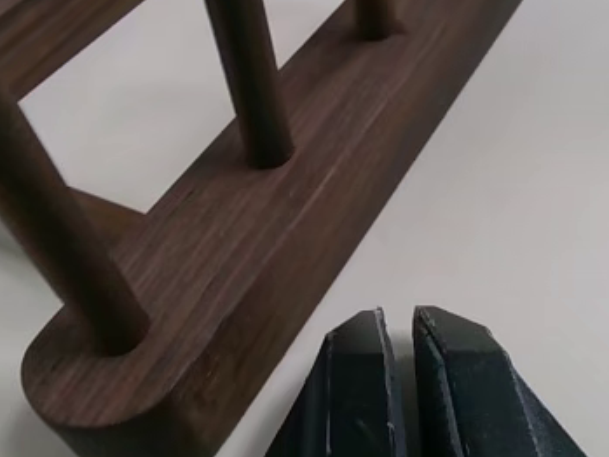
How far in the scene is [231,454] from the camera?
0.328 feet

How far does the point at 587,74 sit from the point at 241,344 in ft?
0.332

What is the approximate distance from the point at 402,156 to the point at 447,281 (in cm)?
2.7

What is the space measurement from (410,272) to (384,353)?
39 millimetres

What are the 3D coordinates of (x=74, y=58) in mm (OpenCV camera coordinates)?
(-63, -47, 196)

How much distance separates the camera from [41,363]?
93 mm

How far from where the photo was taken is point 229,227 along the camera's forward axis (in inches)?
4.12

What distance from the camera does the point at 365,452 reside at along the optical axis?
6.5 centimetres

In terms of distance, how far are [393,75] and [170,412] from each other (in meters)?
0.071

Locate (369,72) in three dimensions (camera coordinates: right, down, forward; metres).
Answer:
(0.012, -0.028, 0.126)

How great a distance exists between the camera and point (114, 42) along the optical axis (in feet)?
0.652

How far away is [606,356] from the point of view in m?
0.099

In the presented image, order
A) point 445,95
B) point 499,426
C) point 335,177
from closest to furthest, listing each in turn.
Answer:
point 499,426 < point 335,177 < point 445,95

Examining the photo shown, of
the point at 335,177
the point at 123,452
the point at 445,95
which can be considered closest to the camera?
the point at 123,452

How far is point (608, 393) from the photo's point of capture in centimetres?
9.5

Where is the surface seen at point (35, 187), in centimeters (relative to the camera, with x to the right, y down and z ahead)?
(-2.9, -0.4, 7.5)

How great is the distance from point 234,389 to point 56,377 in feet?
0.080

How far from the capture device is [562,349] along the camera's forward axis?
10.1 cm

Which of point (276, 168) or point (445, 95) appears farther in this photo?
point (445, 95)

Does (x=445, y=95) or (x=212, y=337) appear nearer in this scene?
(x=212, y=337)

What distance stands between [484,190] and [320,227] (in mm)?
37

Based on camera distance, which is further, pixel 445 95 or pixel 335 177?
pixel 445 95

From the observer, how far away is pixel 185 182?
0.374ft
